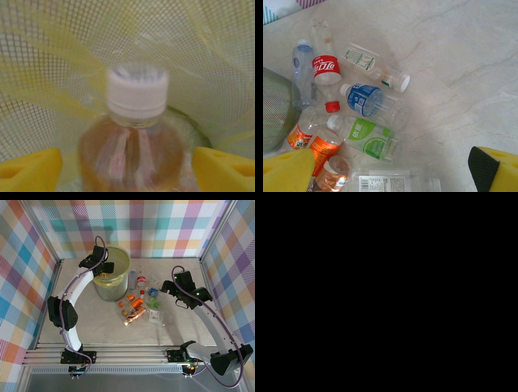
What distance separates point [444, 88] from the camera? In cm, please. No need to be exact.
34
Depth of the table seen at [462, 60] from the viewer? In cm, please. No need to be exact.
34
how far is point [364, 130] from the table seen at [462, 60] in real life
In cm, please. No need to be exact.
25
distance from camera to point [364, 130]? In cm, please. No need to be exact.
29
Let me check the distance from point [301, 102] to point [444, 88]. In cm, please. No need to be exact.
32
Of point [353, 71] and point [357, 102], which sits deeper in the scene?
point [353, 71]
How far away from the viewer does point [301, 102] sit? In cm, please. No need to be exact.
36
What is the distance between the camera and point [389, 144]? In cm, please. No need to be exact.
28
